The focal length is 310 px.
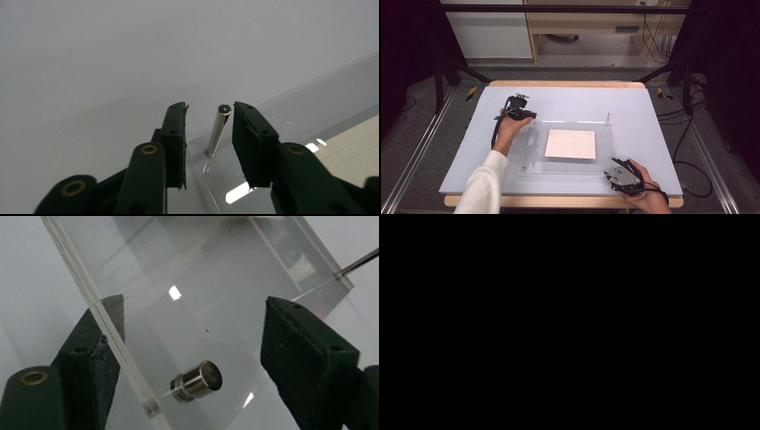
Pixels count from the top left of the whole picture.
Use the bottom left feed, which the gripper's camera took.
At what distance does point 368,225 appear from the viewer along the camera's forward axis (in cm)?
36.5

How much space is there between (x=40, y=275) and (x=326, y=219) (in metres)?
0.279

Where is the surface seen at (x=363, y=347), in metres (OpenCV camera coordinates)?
(0.125, 0.017, 0.233)

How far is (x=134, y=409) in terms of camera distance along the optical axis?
11.4 cm

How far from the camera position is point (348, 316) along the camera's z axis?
0.241 metres

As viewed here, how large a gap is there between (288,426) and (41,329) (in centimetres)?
12.2

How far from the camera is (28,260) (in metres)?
0.120

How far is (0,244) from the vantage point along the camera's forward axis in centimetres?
11.6

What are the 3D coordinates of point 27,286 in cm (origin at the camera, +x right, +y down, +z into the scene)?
(-6.4, -1.4, 11.6)

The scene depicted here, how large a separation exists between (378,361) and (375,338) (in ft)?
0.076

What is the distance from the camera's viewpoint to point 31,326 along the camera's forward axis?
11.3 centimetres

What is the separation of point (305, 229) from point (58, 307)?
22.3 cm

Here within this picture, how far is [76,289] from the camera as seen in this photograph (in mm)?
121

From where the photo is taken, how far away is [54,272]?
124 mm
